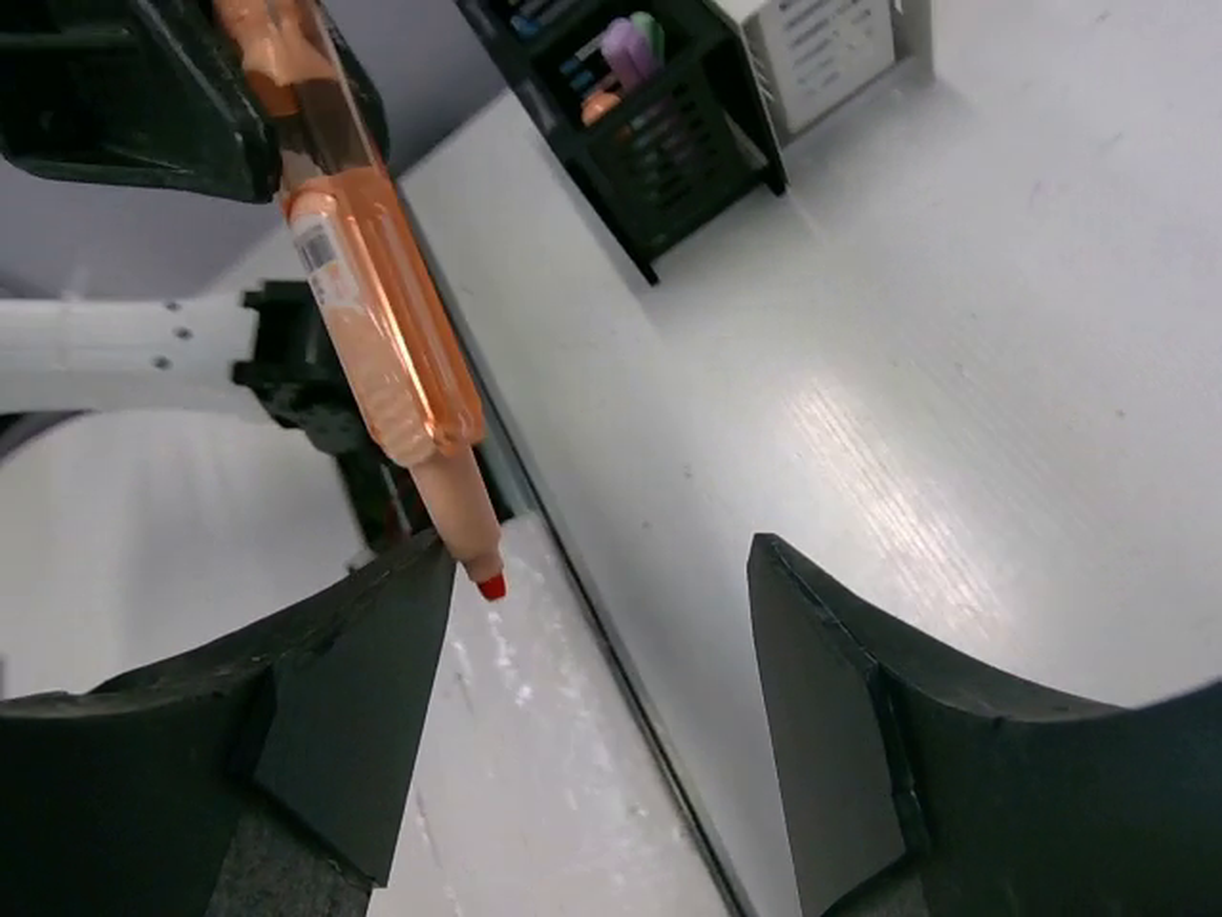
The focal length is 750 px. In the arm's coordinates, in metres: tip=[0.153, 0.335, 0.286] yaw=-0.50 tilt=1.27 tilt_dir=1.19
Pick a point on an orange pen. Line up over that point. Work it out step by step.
Orange pen: at (388, 325)
Going straight down, the gripper lands at: (818, 673)
Offset right in the image ≈ -0.017 m
Offset up in the image ≈ 0.028 m
Image right, in the arm's axes = (cos(yaw), sin(yaw)) = (cos(-0.50), sin(-0.50)) = (0.878, -0.479)
Image up, in the arm's axes = (-sin(yaw), cos(yaw)) = (0.479, 0.878)
Move = offset right × image right + offset up × image up = -0.017 × (0.878, -0.479) + 0.028 × (0.479, 0.878) = (-0.002, 0.033) m
Target = tip + move = (0.153, 0.335) + (-0.002, 0.033) = (0.151, 0.368) m
Distance to move = √((-0.002)² + 0.033²) = 0.033 m
Lined up before moving (within 0.02 m)? 0.033 ≥ 0.02, so no
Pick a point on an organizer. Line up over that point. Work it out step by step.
Organizer: at (684, 144)
Going straight down, the gripper lands at: (818, 673)
Offset right in the image ≈ -0.037 m
Offset up in the image ≈ 0.289 m
Image right, in the arm's axes = (cos(yaw), sin(yaw)) = (cos(-0.50), sin(-0.50)) = (0.878, -0.479)
Image up, in the arm's axes = (-sin(yaw), cos(yaw)) = (0.479, 0.878)
Move = offset right × image right + offset up × image up = -0.037 × (0.878, -0.479) + 0.289 × (0.479, 0.878) = (0.106, 0.271) m
Target = tip + move = (0.153, 0.335) + (0.106, 0.271) = (0.259, 0.606) m
Distance to move = √(0.106² + 0.271²) = 0.291 m
Lined up before moving (within 0.02 m)? 0.291 ≥ 0.02, so no
